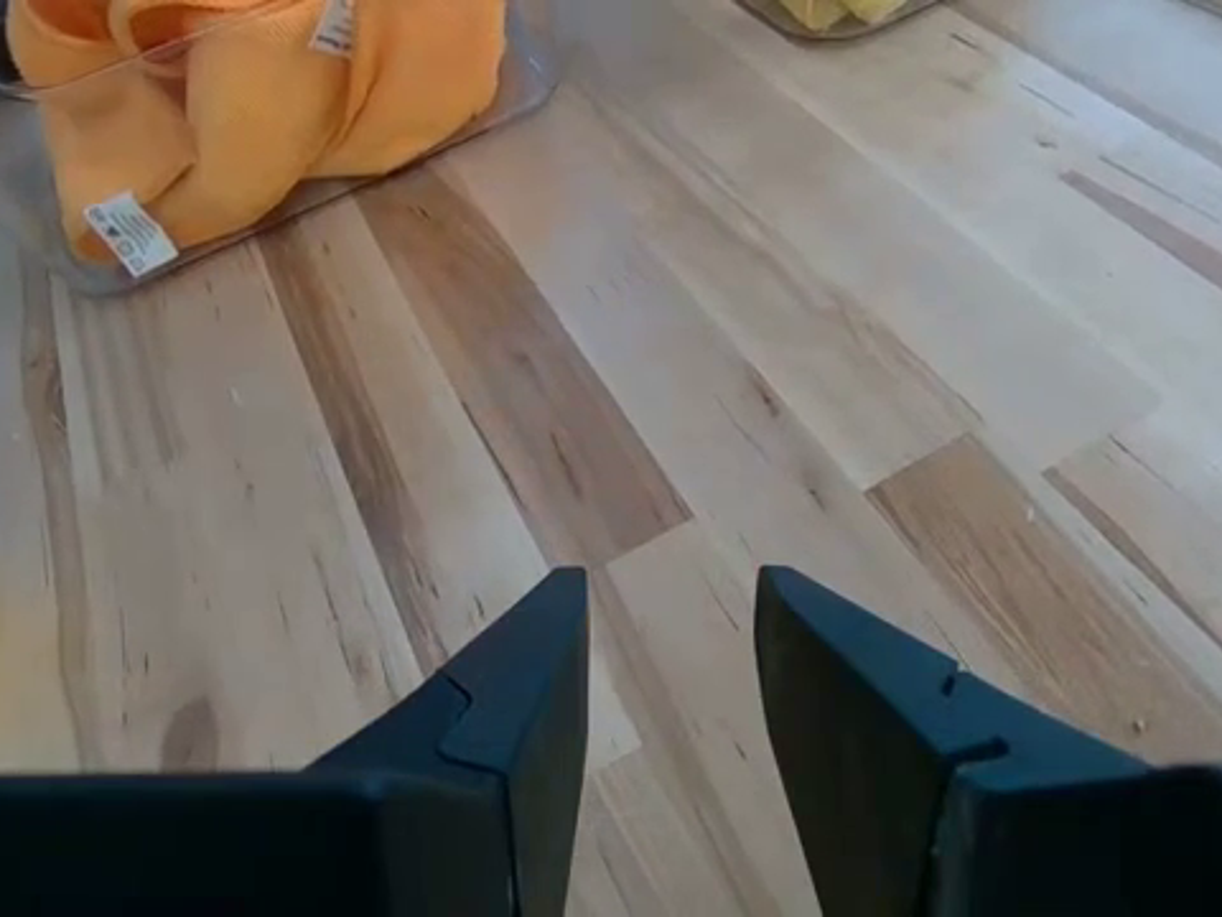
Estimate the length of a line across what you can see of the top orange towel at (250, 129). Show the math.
Actual size ≈ 15.7 cm
Edge pixels: (44, 129), (459, 129)
Size in pixels = 459 - 44 = 415 px
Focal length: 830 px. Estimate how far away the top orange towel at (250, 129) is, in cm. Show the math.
Distance from the camera = focal length × actual size / size in pixels = 830 × 15.7 / 415 = 31.4 cm
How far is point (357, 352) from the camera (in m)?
0.302
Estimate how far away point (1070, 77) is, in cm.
32.3
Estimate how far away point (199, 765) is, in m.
0.223
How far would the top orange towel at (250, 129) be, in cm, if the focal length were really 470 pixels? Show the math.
Distance from the camera = focal length × actual size / size in pixels = 470 × 15.7 / 415 = 17.8 cm
